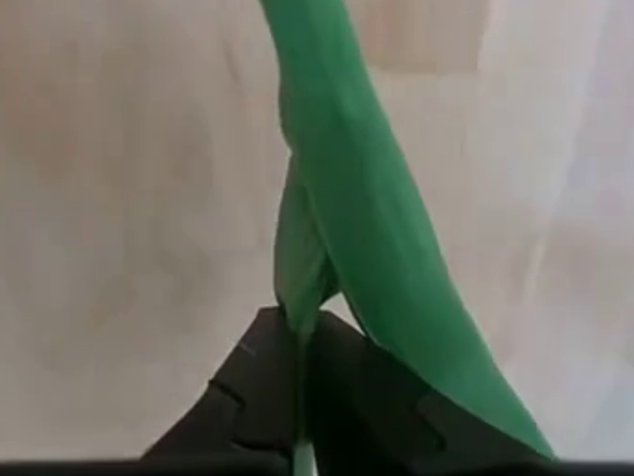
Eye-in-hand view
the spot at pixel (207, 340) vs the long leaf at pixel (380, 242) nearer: the long leaf at pixel (380, 242)
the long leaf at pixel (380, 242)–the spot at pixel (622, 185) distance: 6.8 in
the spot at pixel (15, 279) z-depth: 5.2 in
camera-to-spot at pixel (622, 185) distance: 8.9 in
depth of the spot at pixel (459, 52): 6.5 in
